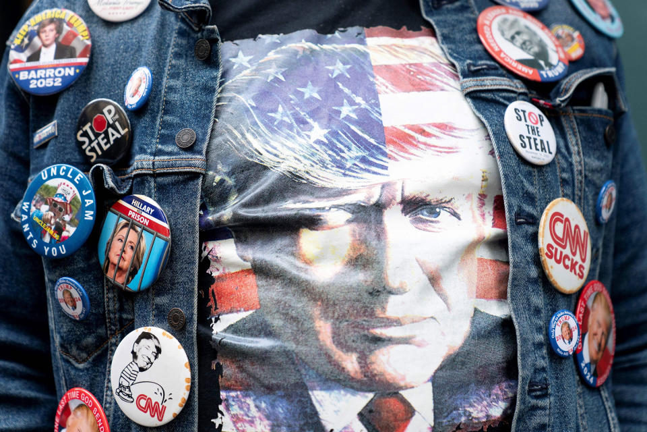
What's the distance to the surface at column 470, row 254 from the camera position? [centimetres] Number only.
46.1

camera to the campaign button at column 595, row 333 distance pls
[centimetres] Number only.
51.1

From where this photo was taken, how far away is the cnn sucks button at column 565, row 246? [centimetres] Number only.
48.3

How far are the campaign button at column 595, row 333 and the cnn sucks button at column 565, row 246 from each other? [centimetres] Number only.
6.6

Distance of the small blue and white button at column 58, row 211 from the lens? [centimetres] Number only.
47.5

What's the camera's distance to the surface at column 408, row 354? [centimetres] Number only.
45.0

